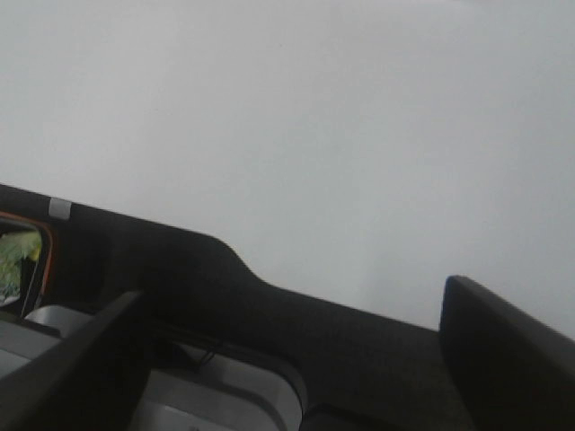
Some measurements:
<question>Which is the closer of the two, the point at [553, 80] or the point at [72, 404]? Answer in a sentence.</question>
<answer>That's the point at [72, 404].</answer>
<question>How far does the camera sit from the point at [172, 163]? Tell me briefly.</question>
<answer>Maybe 36.7 cm.</answer>
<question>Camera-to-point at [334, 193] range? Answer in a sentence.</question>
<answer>It's 34.4 cm away.</answer>
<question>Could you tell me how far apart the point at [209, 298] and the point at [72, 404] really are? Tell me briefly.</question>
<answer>Somewhere around 105.8 cm.</answer>
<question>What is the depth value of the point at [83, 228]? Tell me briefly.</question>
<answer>115.8 cm from the camera.</answer>
